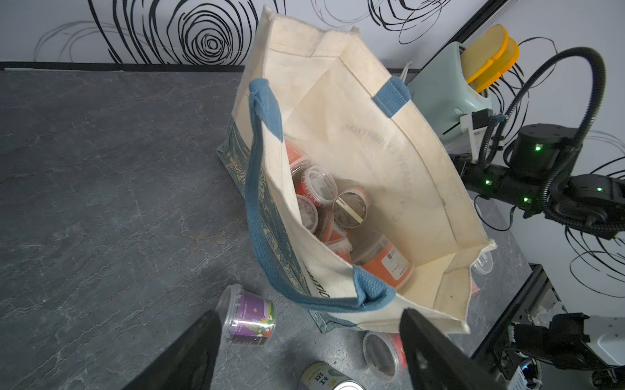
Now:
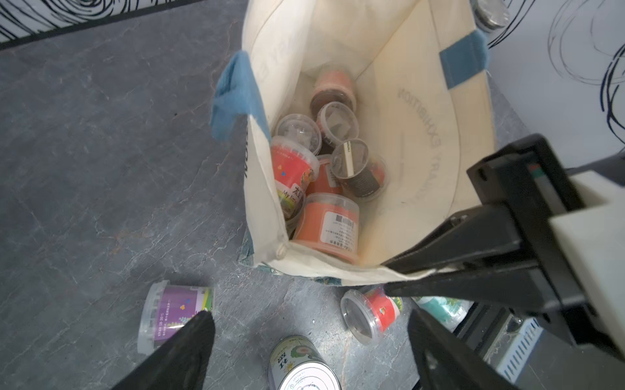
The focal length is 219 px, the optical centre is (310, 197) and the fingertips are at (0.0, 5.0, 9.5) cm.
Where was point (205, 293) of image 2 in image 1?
[269, 303]
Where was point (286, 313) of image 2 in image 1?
[318, 338]
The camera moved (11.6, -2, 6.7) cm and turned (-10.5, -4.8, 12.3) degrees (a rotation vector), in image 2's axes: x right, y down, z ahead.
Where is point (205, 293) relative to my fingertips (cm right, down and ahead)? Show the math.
Same point in image 1: (269, 303)
Lens distortion: small
Corrected for the turn = (269, 303) rotated by (10.5, 4.8, -12.3) degrees = (307, 260)
Parallax in x = 307 - 205 = 102 px
Pixels from centre = 307 - 310 = -3 px
Depth = (focal length * move right - pixels from centre * move ahead) / parallax = (219 * 11.6 - (-3) * 6.7) / 102 = (2540.4 - (-20.1)) / 102 = 2560.5 / 102 = 25.1 cm
Right of the camera: about -12.1 cm
Down from the camera: about 10.4 cm
From the fingertips = (right, down, depth) - fingertips = (-12.1, 10.4, 25.1) - (0.0, 5.0, 9.5) = (-12.1, 5.4, 15.6) cm
Between the fingers? no
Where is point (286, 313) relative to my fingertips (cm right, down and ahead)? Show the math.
Same point in image 1: (318, 338)
Lens distortion: small
Corrected for the turn = (318, 338) rotated by (10.5, 4.8, -12.3) degrees = (358, 282)
Parallax in x = 358 - 286 = 72 px
Pixels from centre = 358 - 310 = 48 px
Depth = (focal length * move right - pixels from centre * move ahead) / parallax = (219 * 11.6 - 48 * 6.7) / 72 = (2540.4 - 321.6) / 72 = 2218.8 / 72 = 30.8 cm
Right of the camera: about -3.4 cm
Down from the camera: about 15.3 cm
From the fingertips = (right, down, depth) - fingertips = (-3.4, 15.3, 30.8) - (0.0, 5.0, 9.5) = (-3.4, 10.3, 21.3) cm
Between the fingers? no
